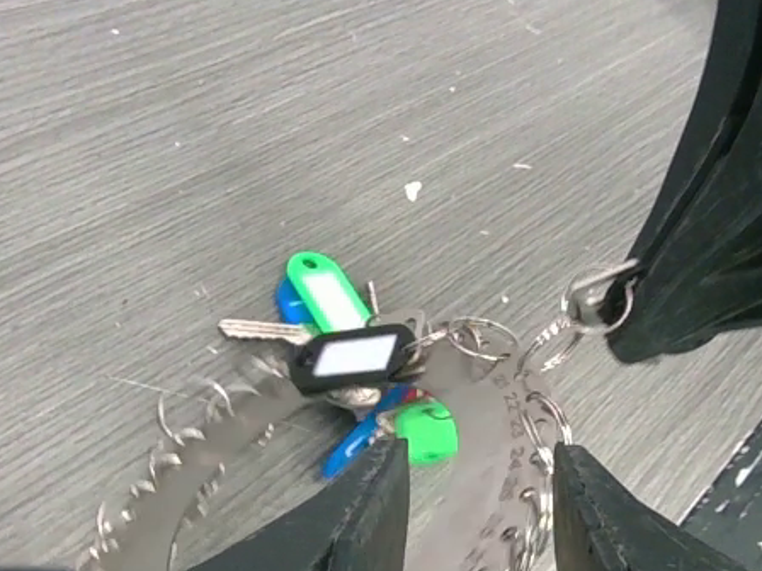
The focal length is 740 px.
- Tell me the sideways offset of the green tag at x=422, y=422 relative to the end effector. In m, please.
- Left by 0.020 metres.
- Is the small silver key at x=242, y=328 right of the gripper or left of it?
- Left.
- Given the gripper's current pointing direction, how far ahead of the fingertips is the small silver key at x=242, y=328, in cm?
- 9.9 centimetres.
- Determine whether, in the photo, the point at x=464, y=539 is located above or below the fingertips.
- Below.
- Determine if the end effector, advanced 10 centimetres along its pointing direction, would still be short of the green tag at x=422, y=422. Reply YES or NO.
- NO.
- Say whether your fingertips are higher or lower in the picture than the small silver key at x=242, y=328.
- Lower.
